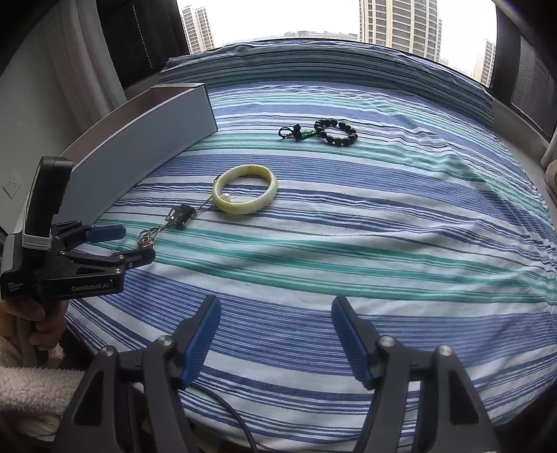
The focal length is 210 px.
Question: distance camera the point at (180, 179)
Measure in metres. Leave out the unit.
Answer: 0.284

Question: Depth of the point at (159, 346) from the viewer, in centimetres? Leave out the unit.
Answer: 7.0

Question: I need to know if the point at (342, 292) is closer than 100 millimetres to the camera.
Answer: No.

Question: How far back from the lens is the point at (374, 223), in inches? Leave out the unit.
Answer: 8.1

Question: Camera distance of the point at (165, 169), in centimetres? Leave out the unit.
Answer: 30.5

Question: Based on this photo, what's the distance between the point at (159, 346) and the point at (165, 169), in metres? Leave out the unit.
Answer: 0.314

